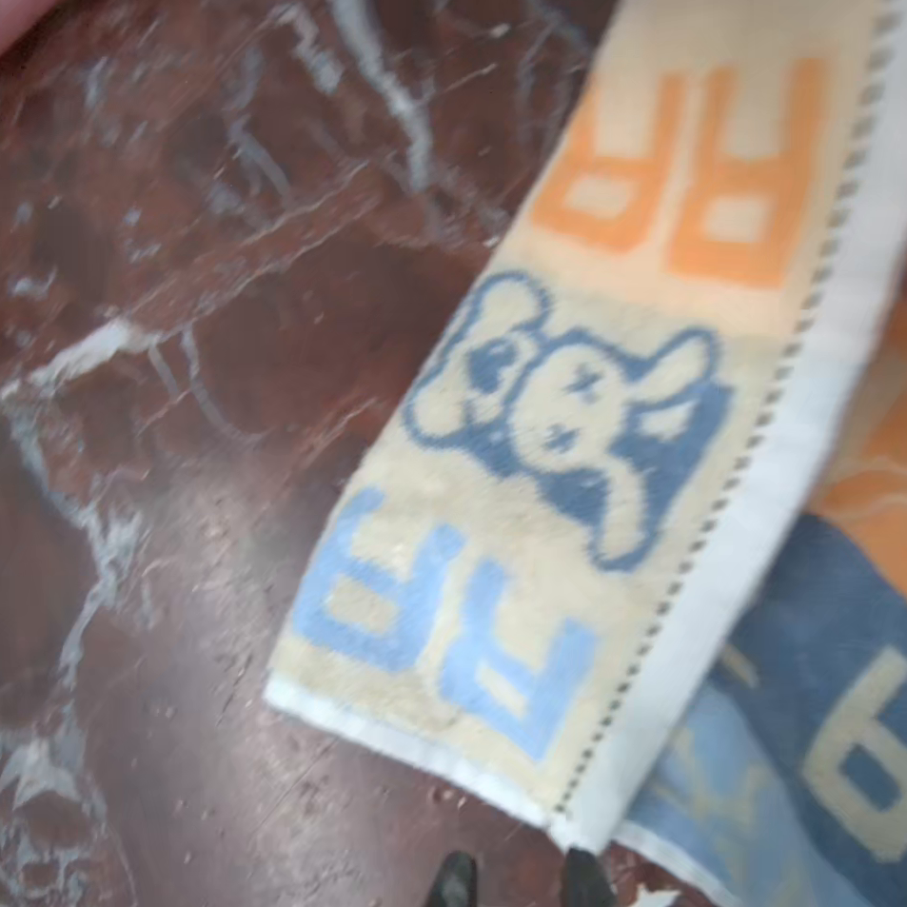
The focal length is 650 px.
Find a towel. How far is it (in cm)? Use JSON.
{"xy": [563, 517], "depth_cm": 16.1}
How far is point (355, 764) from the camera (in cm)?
17.9
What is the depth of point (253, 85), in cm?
21.2
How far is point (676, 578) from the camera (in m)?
0.152
